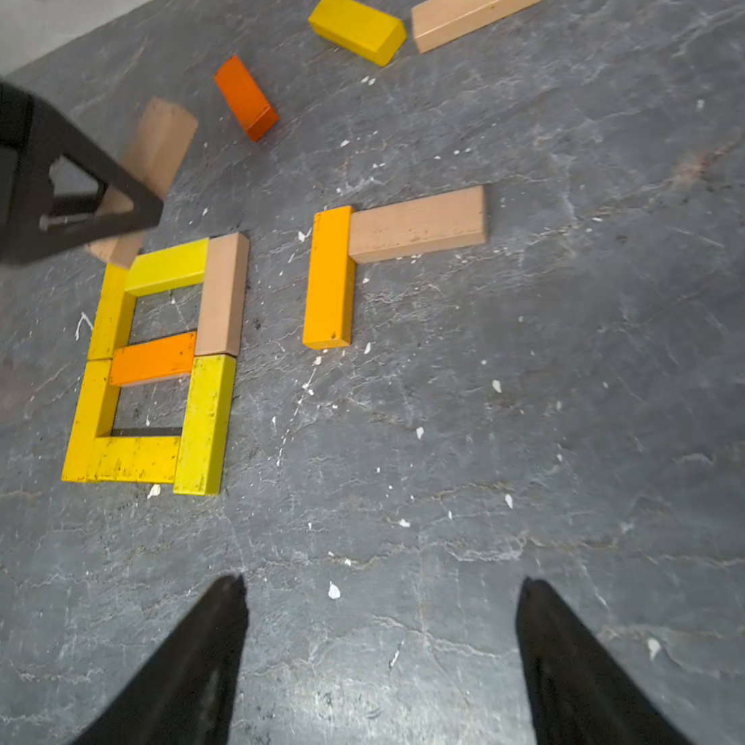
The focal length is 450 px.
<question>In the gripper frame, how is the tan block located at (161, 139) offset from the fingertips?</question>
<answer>12.0cm to the left / 6.9cm up / 19.2cm forward.</answer>
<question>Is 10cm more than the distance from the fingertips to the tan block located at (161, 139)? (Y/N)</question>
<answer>N.</answer>
